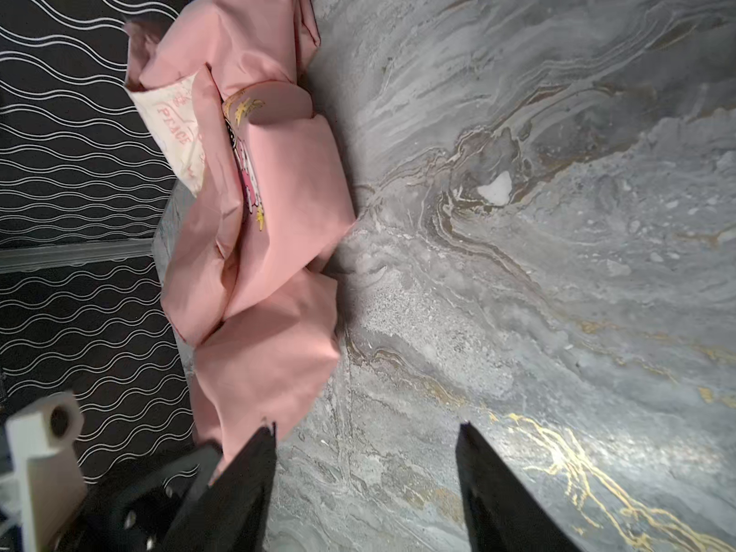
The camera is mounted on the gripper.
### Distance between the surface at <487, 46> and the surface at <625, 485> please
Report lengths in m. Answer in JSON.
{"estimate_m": 0.25}

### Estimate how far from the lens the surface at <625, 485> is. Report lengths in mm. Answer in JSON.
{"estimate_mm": 177}

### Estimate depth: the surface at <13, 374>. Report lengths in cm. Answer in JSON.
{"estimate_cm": 62}

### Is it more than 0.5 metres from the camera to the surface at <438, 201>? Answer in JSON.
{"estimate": false}

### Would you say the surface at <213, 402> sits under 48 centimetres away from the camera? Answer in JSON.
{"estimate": true}

